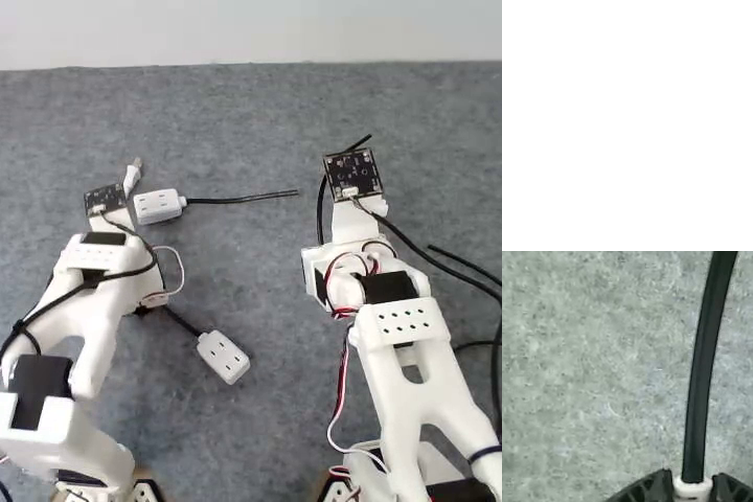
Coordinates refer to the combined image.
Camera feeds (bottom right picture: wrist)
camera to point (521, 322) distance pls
Around 22.5 centimeters

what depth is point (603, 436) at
Around 20.7 centimeters

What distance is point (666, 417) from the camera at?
Around 20.4 centimeters

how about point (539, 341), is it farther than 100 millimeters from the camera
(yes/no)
Yes

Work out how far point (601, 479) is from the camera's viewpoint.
Around 20.3 centimeters

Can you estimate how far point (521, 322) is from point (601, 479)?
Around 7.6 centimeters

